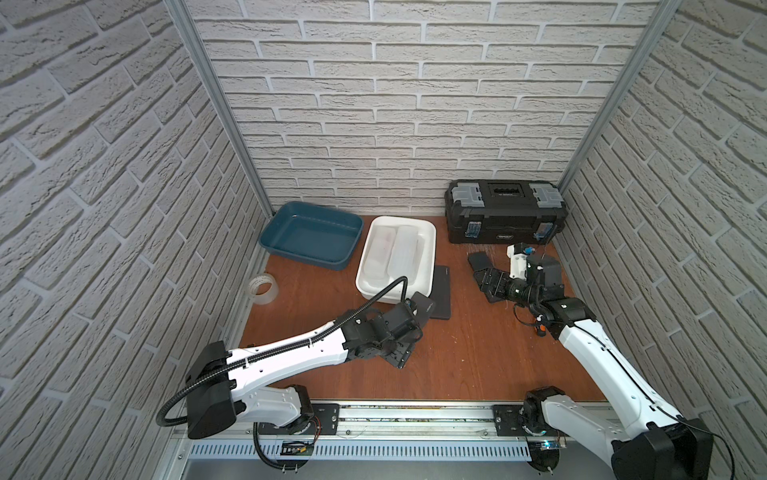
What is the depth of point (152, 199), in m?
0.652
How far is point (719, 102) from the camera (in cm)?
59.6
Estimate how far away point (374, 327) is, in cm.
57.5
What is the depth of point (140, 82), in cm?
61.6
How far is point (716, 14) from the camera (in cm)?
60.7
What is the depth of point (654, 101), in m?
0.753
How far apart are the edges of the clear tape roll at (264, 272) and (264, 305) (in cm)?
11.0
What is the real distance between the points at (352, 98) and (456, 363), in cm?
86.6
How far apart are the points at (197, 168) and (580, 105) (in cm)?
116.3
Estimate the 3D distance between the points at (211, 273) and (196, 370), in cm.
52.0
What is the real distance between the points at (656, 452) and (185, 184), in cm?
105.4
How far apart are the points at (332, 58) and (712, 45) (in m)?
0.874
